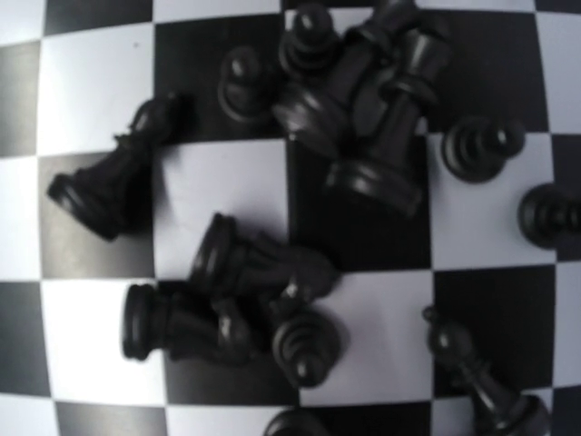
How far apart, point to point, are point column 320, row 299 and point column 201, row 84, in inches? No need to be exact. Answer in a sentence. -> The Euclidean distance from point column 320, row 299 to point column 201, row 84 measures 2 inches.
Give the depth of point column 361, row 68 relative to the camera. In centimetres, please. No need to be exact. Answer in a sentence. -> The depth of point column 361, row 68 is 9 centimetres.
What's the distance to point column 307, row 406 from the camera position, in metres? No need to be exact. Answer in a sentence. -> The distance between the lens and point column 307, row 406 is 0.11 metres.
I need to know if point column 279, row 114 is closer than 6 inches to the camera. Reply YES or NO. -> YES
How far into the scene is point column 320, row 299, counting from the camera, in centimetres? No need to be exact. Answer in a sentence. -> From where the picture was taken, point column 320, row 299 is about 10 centimetres away.
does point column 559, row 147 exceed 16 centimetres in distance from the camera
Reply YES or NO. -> NO
